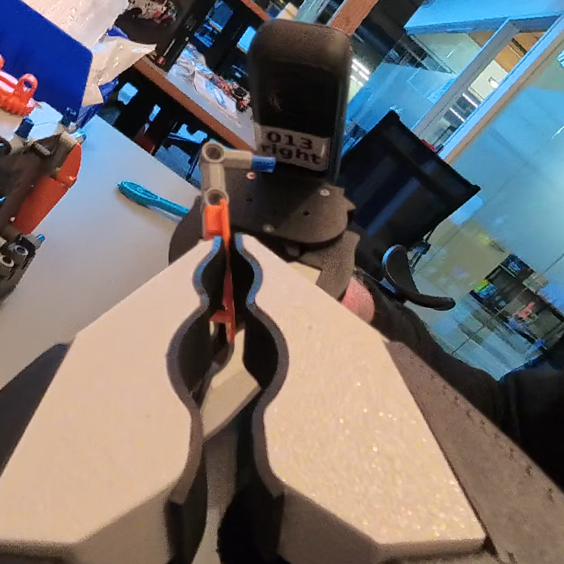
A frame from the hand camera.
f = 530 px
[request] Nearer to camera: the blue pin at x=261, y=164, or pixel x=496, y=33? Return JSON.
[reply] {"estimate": "blue pin at x=261, y=164"}
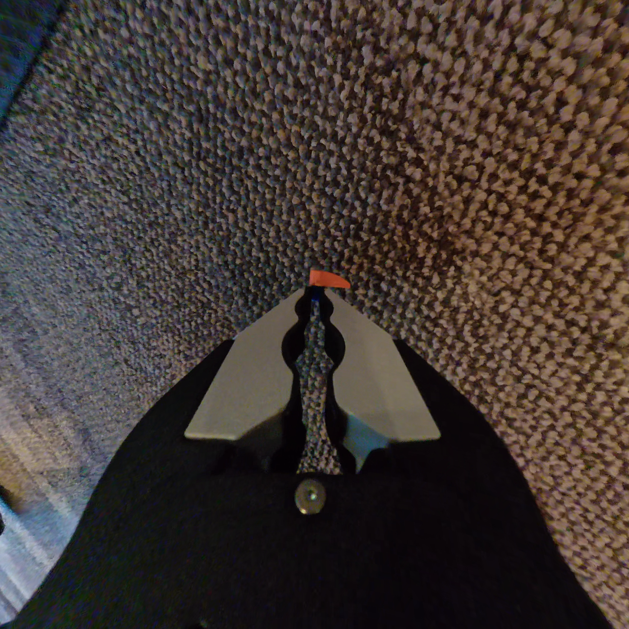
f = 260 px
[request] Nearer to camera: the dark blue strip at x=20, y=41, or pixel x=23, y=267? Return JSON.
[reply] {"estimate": "dark blue strip at x=20, y=41"}
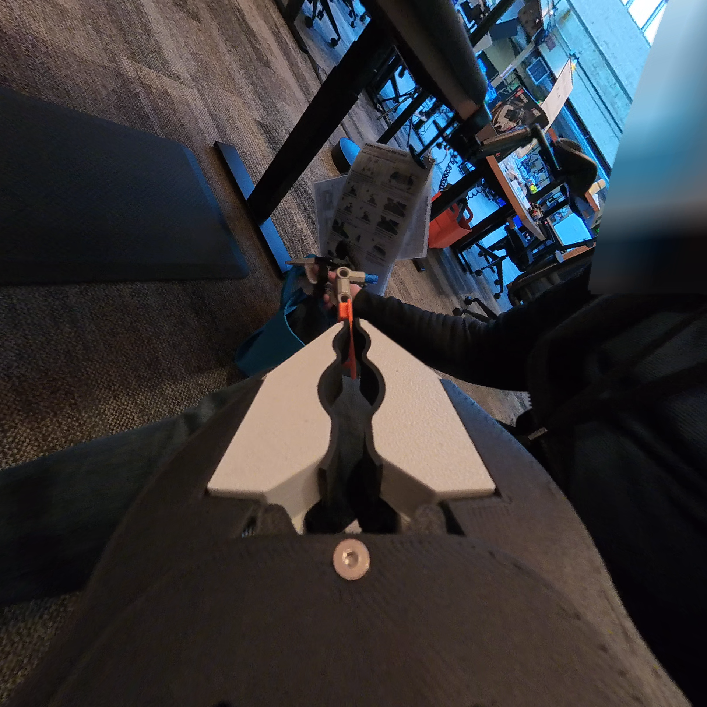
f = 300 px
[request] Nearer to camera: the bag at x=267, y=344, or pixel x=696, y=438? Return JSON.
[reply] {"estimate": "pixel x=696, y=438"}
